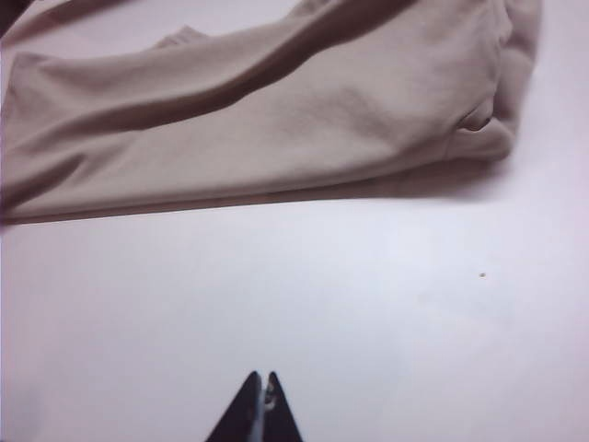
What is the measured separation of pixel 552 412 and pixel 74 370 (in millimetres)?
276

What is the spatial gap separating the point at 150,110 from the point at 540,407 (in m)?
0.375

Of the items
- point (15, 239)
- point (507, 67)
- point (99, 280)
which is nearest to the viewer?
point (507, 67)

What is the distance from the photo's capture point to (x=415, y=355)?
0.201m

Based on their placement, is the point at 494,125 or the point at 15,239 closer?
the point at 494,125

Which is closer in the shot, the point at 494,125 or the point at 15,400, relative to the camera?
the point at 494,125

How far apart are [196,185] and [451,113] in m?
0.190

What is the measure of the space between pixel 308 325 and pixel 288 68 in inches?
8.50

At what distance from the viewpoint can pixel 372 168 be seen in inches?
10.05

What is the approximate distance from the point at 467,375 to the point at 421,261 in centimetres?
6.2

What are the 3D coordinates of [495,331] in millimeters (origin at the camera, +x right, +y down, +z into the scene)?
(90, 52, 194)

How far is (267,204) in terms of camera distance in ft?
0.973

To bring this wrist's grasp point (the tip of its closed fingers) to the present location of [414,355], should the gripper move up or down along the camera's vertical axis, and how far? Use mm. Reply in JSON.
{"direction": "down", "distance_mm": 28}

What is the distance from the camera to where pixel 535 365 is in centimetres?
18.0

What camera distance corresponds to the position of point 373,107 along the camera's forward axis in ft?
0.869

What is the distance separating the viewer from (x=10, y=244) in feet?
1.315

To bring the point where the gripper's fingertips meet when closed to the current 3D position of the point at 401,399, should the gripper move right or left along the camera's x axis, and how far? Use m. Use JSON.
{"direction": "right", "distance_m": 0.056}

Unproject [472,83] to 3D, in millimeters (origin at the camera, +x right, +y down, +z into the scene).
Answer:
(92, -72, 223)

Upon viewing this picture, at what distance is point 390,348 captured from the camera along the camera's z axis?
208mm

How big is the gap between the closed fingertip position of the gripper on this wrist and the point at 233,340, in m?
0.157

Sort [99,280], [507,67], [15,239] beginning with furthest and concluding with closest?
[15,239], [99,280], [507,67]

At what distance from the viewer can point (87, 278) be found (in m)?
0.328

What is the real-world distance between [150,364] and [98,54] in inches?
19.42

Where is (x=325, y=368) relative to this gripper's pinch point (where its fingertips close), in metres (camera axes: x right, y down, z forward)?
(0.022, 0.039, 0.119)

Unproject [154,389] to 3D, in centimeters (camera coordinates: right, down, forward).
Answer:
(-8.6, 10.0, 24.7)

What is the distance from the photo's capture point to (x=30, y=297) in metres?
0.342

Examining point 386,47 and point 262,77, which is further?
point 262,77
